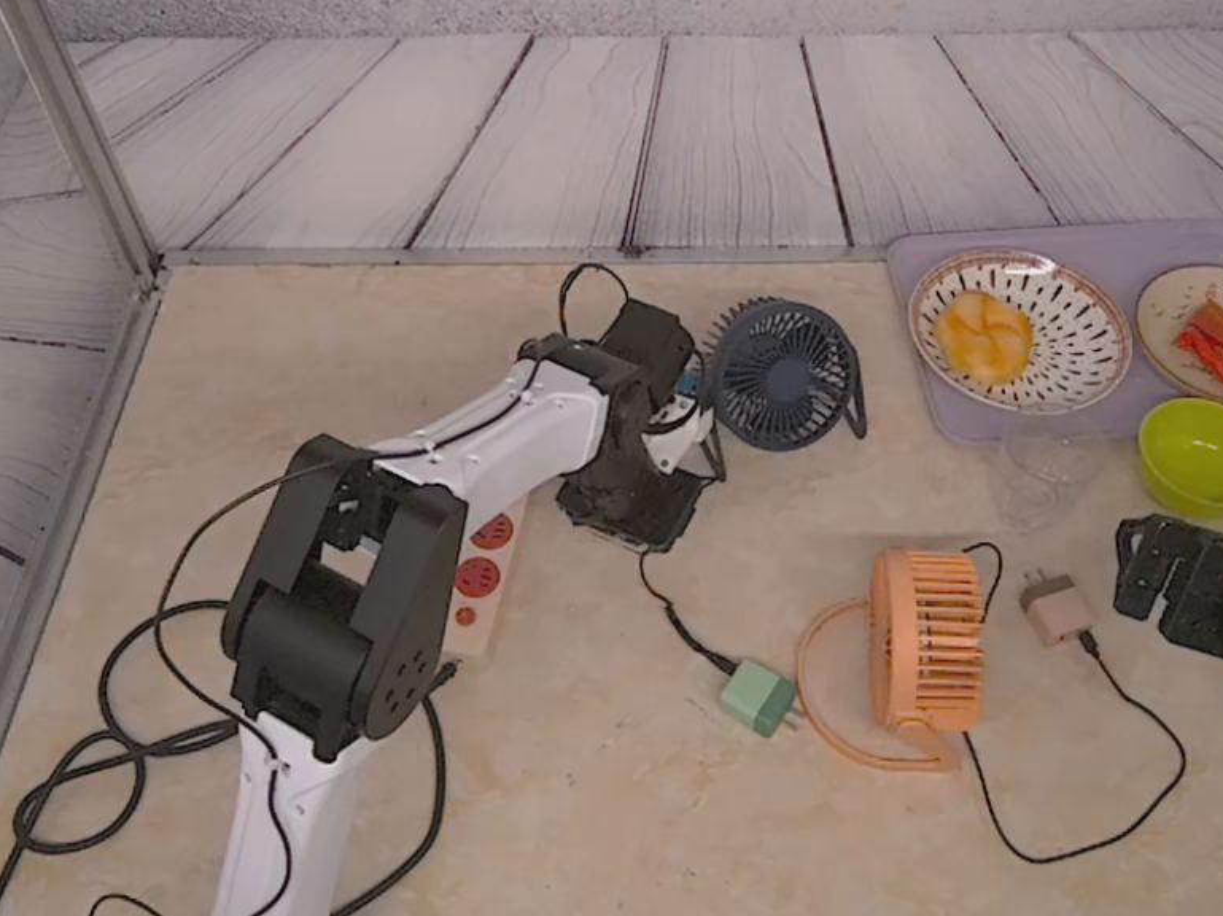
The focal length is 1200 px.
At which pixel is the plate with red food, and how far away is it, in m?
(1219, 333), 1.131 m
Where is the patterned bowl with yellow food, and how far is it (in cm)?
(1020, 331), 112.2 cm
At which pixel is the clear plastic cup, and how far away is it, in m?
(1045, 465), 1.038 m
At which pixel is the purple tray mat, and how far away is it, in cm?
(1134, 258), 122.0 cm
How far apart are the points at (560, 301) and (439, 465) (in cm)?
30.9
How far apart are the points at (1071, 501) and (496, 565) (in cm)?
49.3
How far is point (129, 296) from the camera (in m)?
1.269
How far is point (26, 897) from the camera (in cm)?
83.8
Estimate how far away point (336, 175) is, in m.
1.194
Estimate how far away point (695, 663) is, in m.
0.937
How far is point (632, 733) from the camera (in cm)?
91.1
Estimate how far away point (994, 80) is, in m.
1.113
